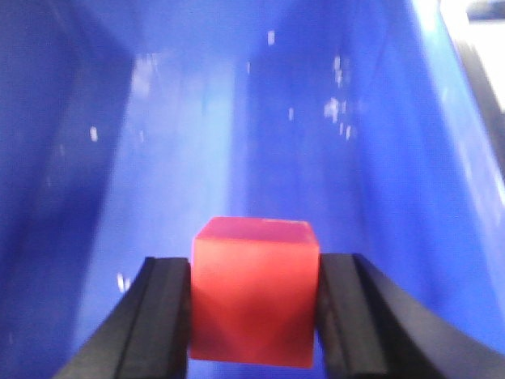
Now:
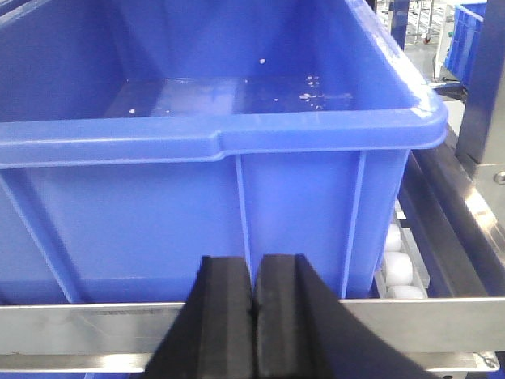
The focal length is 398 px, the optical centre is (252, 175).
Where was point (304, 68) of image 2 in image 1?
[330, 47]
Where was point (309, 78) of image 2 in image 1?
[337, 63]
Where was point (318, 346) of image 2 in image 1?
on the gripper
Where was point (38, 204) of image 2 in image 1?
out of view
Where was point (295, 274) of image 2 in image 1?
on the gripper
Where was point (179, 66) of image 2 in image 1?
[153, 43]
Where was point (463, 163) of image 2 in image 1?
out of view
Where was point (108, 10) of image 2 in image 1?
out of view
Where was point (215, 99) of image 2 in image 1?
[207, 109]
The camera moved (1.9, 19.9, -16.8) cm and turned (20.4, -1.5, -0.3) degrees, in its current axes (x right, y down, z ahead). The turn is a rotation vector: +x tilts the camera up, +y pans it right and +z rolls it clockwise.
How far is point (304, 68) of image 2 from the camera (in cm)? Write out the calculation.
Same point in image 1: (330, 47)
Lens distortion: small
With the camera's turn undone = (330, 47) rotated by (-20.4, 1.5, 0.3) degrees = (337, 193)
Disparity in y = 193 - 68 = 125 px
Pixels from centre = 193 - 175 = 18 px
Depth = (focal length * move down - pixels from centre * move ahead) / disparity = (398 * 19.9 - 18 * (-16.8)) / 125 = (7920.2 - (-302.4)) / 125 = 8222.6 / 125 = 65.8 cm
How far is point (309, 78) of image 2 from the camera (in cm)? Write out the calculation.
Same point in image 1: (337, 63)
Lens distortion: small
With the camera's turn undone = (337, 63) rotated by (-20.4, 1.5, 0.3) degrees = (345, 208)
Disparity in y = 208 - 78 = 130 px
Pixels from centre = 208 - 175 = 33 px
Depth = (focal length * move down - pixels from centre * move ahead) / disparity = (398 * 19.9 - 33 * (-16.8)) / 130 = (7920.2 - (-554.4)) / 130 = 8474.6 / 130 = 65.2 cm
